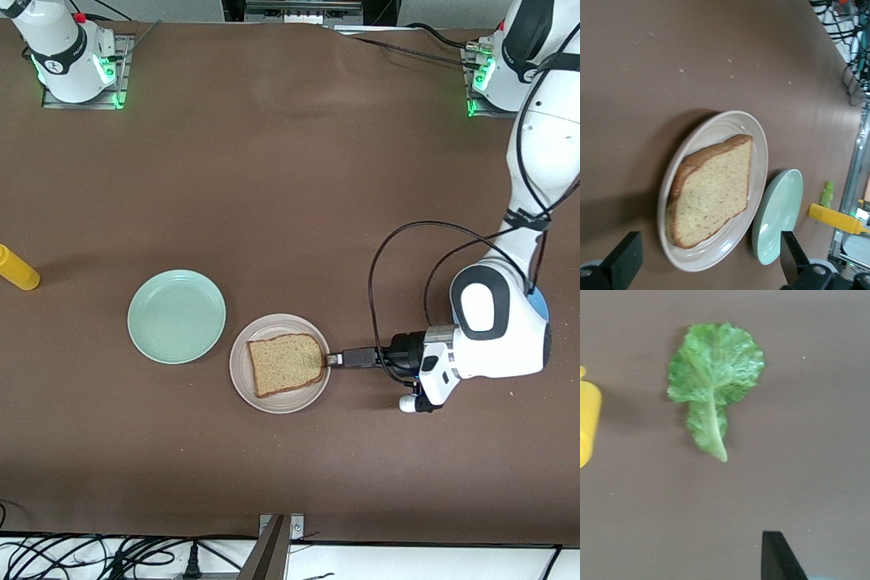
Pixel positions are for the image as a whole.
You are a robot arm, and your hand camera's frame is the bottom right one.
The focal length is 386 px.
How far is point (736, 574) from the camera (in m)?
0.620
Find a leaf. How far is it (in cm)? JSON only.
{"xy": [713, 372], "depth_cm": 46.6}
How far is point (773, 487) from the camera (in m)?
0.565
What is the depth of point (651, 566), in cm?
59.3
